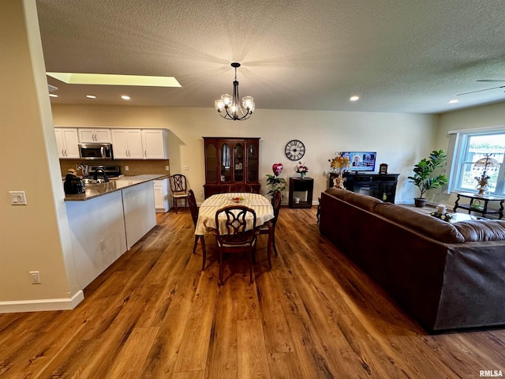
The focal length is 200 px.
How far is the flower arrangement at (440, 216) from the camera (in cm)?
271.4
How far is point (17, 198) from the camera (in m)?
1.608
